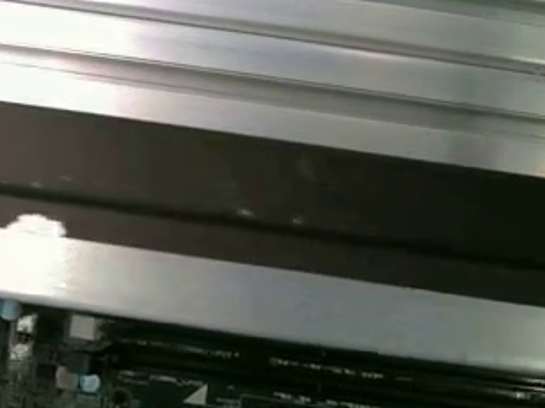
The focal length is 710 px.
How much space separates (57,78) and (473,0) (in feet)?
0.479

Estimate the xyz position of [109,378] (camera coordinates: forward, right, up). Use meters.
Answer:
(0.215, -0.050, -0.053)

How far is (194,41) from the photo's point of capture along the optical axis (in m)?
0.245

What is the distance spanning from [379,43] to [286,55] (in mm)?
32

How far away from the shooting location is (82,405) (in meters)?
0.215

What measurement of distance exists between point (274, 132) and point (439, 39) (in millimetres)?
65

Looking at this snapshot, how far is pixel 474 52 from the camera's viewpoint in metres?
0.242

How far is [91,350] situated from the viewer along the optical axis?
0.204 metres

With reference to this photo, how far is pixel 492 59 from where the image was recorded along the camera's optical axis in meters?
0.242

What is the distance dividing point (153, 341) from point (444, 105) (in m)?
0.126

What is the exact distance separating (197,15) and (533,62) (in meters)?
0.117

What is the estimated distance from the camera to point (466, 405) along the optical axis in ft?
0.687

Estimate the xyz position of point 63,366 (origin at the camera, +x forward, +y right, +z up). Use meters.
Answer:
(0.214, -0.063, -0.049)

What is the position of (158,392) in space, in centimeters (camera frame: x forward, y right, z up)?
(21.4, -3.4, -5.8)

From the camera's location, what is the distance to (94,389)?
0.678ft

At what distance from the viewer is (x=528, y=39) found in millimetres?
241

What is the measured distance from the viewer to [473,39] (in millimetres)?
242
